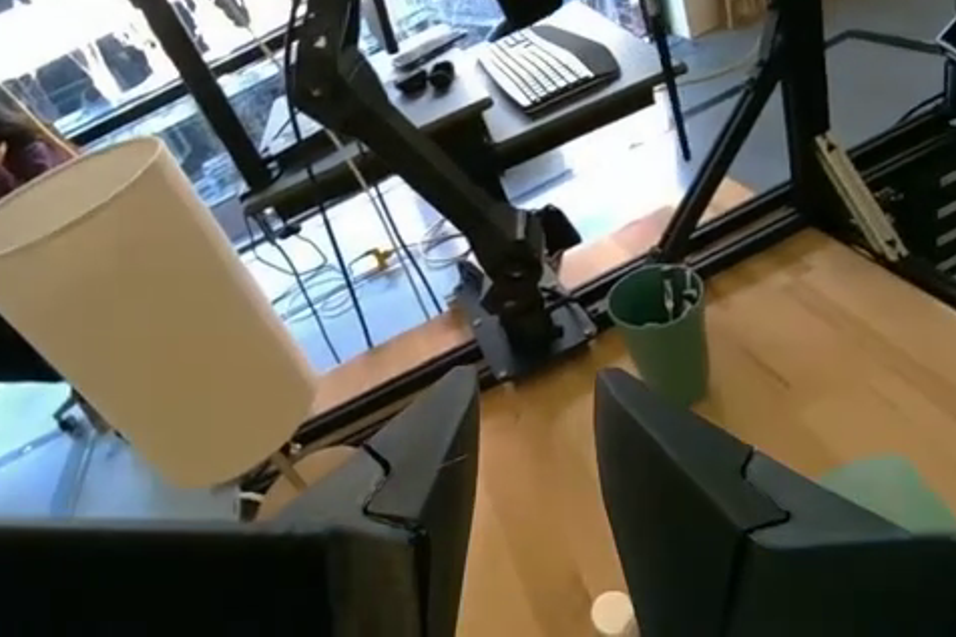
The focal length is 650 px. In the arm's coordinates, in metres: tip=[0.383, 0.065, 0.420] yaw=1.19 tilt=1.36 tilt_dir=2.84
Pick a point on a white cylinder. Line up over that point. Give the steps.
White cylinder: at (129, 306)
Spot straight below the gripper: below the picture
Gap right in the picture ≈ -0.289 m
Gap up in the picture ≈ 0.273 m
Picture right, in the arm's axes = (cos(yaw), sin(yaw)) = (cos(1.19), sin(1.19)) = (0.372, 0.928)
Picture up, in the arm's axes = (-sin(yaw), cos(yaw)) = (-0.928, 0.372)
Move = gap right * picture right + gap up * picture up = -0.289 * (0.372, 0.928) + 0.273 * (-0.928, 0.372) = (-0.361, -0.167) m
New position = tip + move = (0.383, 0.065) + (-0.361, -0.167) = (0.022, -0.102) m
Length of the move = sqrt((-0.361)^2 + (-0.167)^2) = 0.398 m
Lined up before moving (within 0.02 m)? 0.398 >= 0.02, so no
